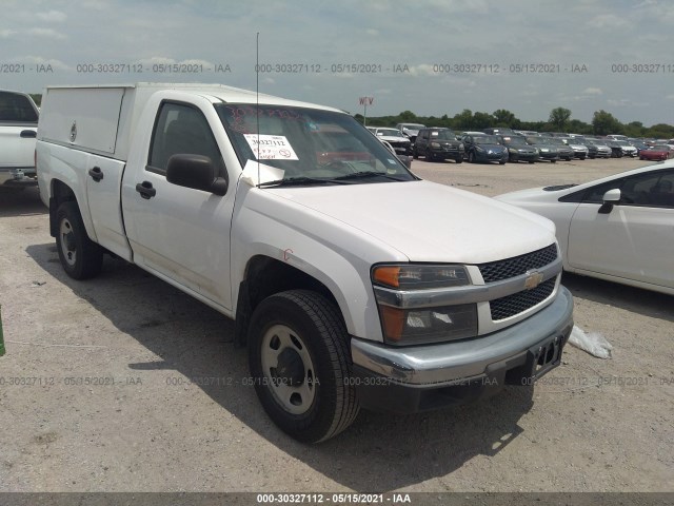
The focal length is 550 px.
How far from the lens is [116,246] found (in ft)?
15.4

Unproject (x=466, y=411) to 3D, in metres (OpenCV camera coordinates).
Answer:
(0.81, 0.99, 3.45)

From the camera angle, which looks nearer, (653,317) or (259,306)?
(259,306)

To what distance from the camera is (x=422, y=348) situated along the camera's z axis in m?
2.56

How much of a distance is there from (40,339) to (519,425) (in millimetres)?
3507

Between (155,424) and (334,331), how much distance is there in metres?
1.27

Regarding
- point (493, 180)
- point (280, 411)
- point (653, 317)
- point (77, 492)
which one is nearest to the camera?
point (77, 492)

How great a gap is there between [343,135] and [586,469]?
8.80 feet

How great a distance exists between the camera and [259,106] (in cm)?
386

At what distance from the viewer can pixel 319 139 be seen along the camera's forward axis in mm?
3918

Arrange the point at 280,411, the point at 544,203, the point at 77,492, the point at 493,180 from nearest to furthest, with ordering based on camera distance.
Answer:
the point at 77,492
the point at 280,411
the point at 544,203
the point at 493,180

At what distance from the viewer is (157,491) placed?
263 centimetres

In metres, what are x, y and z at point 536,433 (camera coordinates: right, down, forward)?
(1.17, 1.06, 3.24)

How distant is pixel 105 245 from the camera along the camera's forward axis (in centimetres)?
488

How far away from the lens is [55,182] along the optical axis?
5.73 metres

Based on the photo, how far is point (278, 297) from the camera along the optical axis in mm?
2977

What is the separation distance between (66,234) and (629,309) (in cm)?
558

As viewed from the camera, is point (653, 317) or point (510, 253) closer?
point (510, 253)

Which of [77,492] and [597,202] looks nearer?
[77,492]

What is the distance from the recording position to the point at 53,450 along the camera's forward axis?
291 cm

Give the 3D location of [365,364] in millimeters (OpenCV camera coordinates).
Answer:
(135, 516, 2570)

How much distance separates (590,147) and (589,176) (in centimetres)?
1638

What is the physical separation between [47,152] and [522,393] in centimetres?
516
